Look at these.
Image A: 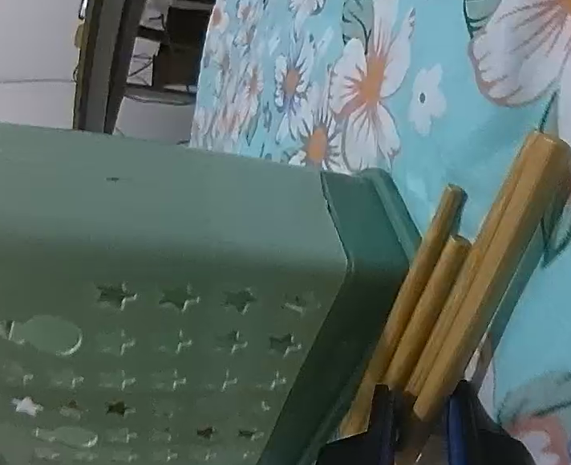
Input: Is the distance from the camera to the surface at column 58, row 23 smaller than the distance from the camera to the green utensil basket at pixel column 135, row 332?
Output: No.
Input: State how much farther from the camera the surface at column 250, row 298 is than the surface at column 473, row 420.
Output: 3.5 cm.
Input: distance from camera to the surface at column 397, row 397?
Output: 10.9 cm.
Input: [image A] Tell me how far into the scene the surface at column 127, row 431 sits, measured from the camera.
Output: 15.7 cm.
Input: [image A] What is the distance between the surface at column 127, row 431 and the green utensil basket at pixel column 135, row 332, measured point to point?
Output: 5.5 cm.
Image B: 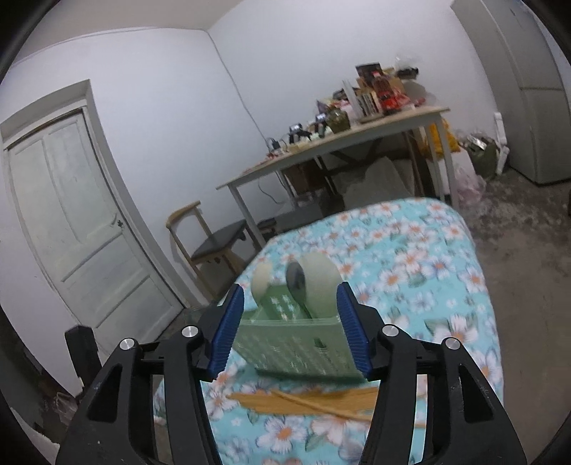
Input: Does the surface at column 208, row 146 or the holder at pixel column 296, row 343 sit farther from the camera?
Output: The surface at column 208, row 146.
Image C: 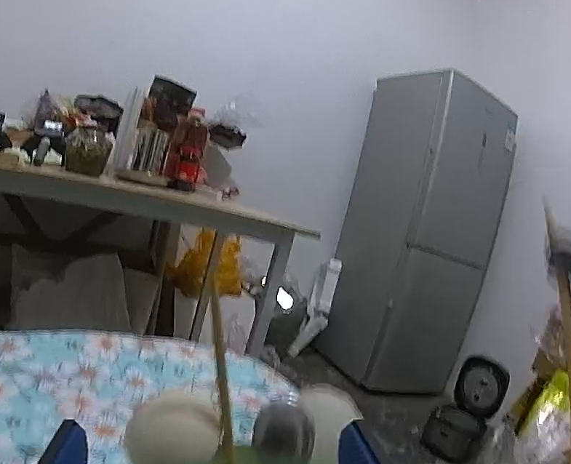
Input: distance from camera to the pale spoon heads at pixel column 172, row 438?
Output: 20.8 cm.
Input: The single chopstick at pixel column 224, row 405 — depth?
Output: 22.4 cm.
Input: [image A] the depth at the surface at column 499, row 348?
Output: 9.1 cm.
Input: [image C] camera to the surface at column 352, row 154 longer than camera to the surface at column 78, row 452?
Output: Yes.
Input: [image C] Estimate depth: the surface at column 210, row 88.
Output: 214.6 cm.
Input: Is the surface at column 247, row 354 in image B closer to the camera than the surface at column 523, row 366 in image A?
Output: No.
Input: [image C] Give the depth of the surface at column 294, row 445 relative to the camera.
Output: 23.6 cm.
